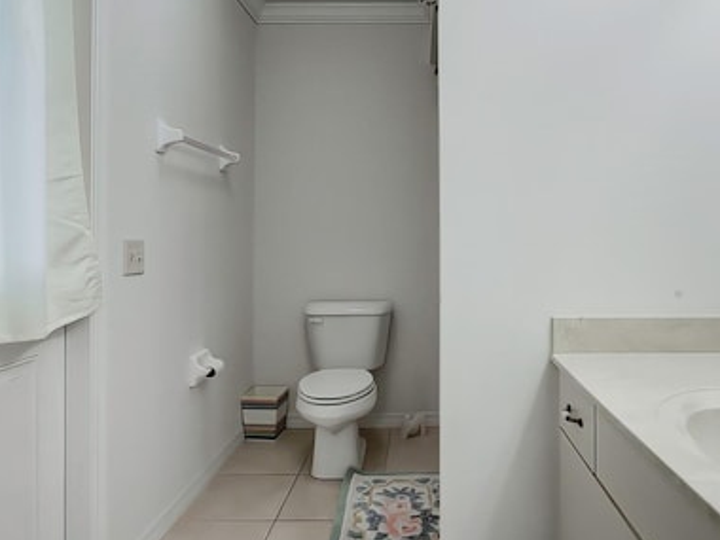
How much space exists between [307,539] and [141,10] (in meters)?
1.89

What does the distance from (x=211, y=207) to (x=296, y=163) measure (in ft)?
2.30

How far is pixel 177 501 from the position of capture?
2.01m

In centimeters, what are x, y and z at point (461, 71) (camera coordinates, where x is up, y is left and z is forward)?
(53, -28, 123)

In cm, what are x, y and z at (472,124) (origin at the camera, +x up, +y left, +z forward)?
(39, -31, 123)

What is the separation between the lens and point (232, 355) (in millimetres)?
2565

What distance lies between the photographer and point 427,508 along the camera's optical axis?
6.36 feet

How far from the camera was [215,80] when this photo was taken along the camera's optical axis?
2232mm

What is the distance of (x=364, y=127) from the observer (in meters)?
2.73

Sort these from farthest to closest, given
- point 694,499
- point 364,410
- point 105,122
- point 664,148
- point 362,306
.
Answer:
1. point 362,306
2. point 364,410
3. point 105,122
4. point 664,148
5. point 694,499

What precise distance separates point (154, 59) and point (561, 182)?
143 cm

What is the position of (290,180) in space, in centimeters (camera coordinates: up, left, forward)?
(52, 38, 281)

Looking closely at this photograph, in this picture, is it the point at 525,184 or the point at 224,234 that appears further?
the point at 224,234

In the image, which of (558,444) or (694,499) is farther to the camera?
(558,444)

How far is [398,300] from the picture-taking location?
2.79 metres

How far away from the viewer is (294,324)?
113 inches

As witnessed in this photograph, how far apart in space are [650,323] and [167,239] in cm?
162

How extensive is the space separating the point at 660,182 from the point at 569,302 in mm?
405

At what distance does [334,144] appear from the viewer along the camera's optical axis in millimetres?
2759

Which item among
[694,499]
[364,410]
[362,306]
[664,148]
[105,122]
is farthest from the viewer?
[362,306]

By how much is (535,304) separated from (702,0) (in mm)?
937

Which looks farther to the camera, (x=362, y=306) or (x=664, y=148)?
(x=362, y=306)

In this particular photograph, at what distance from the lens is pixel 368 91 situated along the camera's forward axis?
8.86ft
